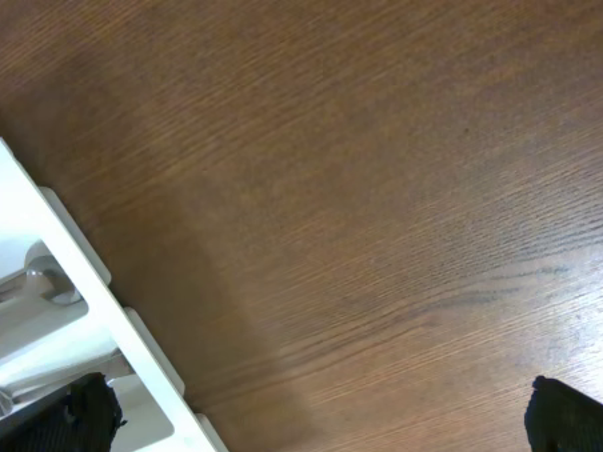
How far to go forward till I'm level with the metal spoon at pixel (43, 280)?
The metal spoon at pixel (43, 280): 204 mm.
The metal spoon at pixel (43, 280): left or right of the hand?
Left!
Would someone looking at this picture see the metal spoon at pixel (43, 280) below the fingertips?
No.
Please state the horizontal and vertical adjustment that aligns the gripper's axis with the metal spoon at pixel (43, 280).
The gripper should go 206 mm to the left and 90 mm down.
